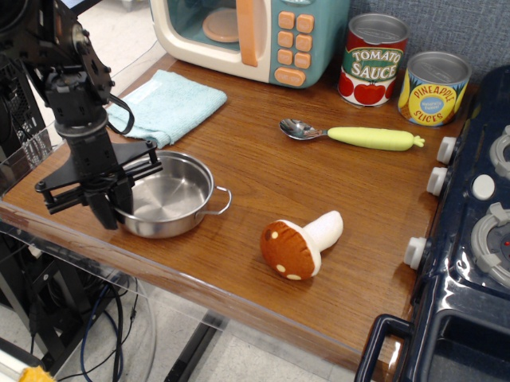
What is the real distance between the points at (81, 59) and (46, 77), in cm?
5.0
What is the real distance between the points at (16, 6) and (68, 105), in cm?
11.5
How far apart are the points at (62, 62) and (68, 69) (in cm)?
5.0
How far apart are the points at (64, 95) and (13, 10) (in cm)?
11.1
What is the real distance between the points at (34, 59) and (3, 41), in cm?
5.6
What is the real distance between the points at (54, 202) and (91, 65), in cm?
12.7
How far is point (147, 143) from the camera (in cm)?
41.8
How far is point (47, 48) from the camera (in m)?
0.280
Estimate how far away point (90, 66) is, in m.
0.332
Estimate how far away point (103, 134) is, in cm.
37.6
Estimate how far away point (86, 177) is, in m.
0.391
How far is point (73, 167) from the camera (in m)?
0.401
